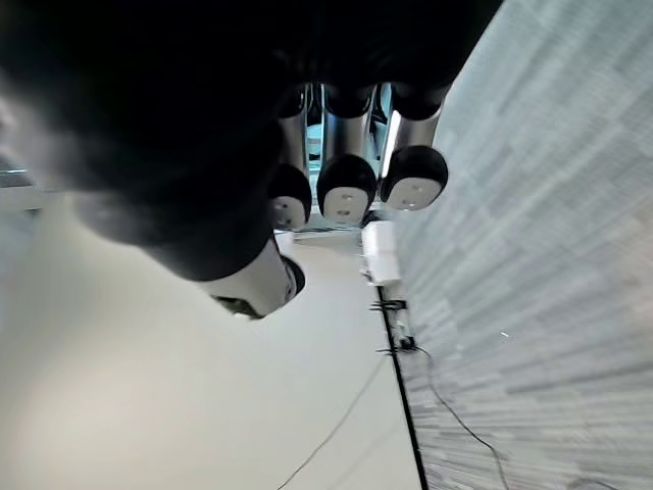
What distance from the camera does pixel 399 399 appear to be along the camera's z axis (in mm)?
2139

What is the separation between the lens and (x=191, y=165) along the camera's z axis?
2.62 inches

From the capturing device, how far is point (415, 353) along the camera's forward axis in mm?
1916

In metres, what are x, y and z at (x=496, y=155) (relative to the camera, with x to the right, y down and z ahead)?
(0.588, -0.335, 1.016)

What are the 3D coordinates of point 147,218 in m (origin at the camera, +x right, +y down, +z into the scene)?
(-0.041, -0.009, 0.074)

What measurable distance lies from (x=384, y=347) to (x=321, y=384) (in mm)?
531

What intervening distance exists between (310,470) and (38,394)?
1713 mm

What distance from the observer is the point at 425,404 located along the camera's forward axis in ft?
5.987

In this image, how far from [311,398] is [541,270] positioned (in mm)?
1629

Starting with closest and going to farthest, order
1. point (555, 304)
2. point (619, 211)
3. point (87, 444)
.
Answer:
point (619, 211), point (555, 304), point (87, 444)

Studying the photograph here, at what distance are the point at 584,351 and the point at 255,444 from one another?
179.2 centimetres

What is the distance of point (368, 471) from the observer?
1933mm

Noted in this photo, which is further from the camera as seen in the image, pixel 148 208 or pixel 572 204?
pixel 572 204

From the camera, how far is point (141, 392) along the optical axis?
1.916 m

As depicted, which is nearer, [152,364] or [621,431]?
[621,431]

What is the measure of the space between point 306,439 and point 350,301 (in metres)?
0.971

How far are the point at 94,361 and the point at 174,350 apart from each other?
0.480m

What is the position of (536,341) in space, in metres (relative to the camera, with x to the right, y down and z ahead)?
(0.666, 0.258, 0.940)

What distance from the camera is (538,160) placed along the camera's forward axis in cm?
85.3

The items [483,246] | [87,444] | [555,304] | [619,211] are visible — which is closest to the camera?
[619,211]

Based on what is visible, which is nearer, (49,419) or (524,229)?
(524,229)

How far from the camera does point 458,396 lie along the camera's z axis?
142.9cm

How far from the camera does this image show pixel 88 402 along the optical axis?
1.852m
